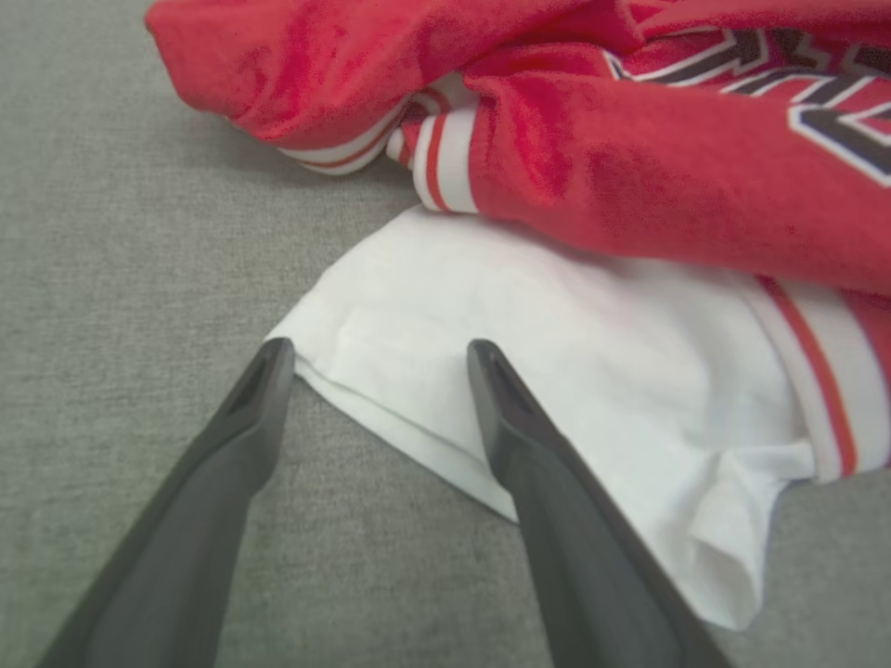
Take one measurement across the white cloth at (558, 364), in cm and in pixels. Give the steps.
True size ~ 12.7 cm
Edges: (346, 255), (787, 482)
Size in the image = sqrt((787 - 346)**2 + (482 - 255)**2) = 496 px
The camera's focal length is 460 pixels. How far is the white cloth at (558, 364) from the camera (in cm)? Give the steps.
Distance = focal length * true size / size in the image = 460 * 12.7 / 496 = 11.8 cm
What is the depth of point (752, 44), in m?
0.125
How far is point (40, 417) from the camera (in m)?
0.103
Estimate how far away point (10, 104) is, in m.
0.166
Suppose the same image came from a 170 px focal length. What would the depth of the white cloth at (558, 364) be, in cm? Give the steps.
Distance = focal length * true size / size in the image = 170 * 12.7 / 496 = 4.4 cm
